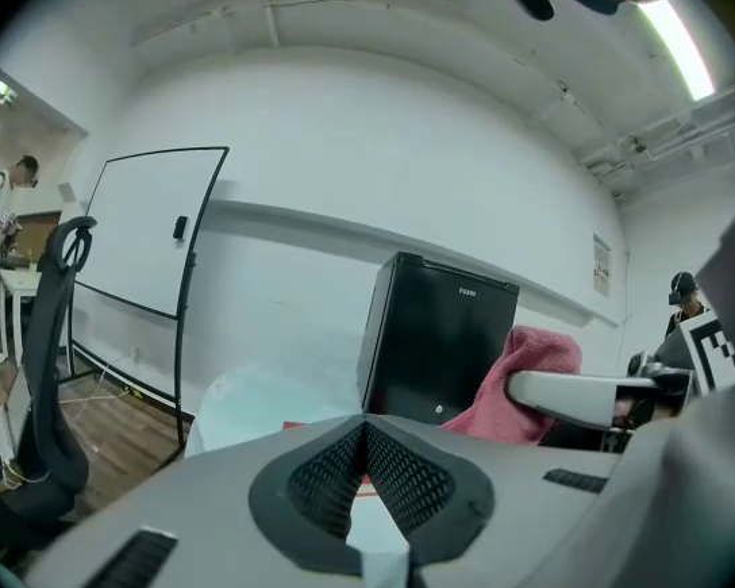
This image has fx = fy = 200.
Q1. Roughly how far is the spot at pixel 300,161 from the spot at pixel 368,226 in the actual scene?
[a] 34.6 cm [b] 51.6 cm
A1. b

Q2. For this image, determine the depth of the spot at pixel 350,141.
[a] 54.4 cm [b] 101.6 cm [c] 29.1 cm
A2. b

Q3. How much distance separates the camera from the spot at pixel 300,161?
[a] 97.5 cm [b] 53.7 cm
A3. a

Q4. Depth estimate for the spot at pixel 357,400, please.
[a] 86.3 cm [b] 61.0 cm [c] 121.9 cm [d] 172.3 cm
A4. b

